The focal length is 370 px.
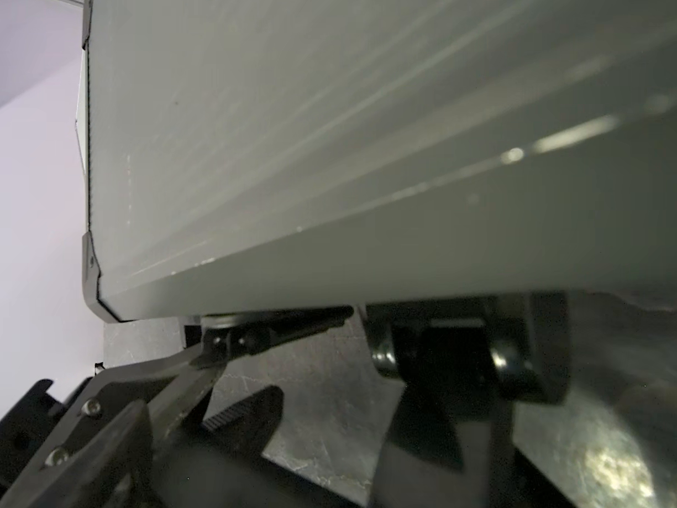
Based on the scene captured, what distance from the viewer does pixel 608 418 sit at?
117 millimetres

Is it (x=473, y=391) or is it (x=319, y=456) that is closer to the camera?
(x=473, y=391)

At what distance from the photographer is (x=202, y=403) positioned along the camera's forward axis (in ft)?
0.42

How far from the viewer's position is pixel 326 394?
20.1cm

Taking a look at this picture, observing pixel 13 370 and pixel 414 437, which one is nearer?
pixel 414 437

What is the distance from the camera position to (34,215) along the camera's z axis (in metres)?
0.66

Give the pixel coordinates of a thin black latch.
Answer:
[281,325]

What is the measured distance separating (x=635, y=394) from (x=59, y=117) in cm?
91.8

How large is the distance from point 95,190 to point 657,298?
242 millimetres

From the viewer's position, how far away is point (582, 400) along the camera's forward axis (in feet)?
0.40

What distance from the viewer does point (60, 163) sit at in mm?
688

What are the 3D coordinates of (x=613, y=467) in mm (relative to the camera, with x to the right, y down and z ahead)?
(74, 54, 117)

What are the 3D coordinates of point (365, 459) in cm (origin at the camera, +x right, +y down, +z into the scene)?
(1.1, 8.7, 18.3)

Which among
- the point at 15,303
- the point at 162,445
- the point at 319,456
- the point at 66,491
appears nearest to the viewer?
the point at 66,491

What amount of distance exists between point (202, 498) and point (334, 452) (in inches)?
4.30

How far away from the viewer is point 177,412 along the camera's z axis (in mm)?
119

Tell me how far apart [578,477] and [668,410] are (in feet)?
0.10

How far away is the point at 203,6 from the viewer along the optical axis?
77 millimetres
